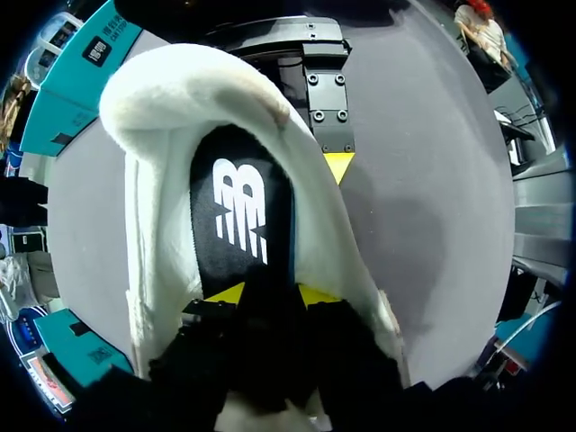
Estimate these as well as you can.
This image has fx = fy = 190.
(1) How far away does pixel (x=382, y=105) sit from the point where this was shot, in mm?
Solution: Looks like 127 millimeters.
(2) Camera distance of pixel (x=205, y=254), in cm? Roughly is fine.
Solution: Roughly 12 centimeters from the viewpoint.
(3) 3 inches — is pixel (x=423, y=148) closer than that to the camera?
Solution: No
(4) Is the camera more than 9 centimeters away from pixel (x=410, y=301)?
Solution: Yes
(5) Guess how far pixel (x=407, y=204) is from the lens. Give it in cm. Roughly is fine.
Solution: That's 13 centimeters.
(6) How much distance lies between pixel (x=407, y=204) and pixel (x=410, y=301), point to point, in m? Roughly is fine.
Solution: Best guess: 0.08 meters.
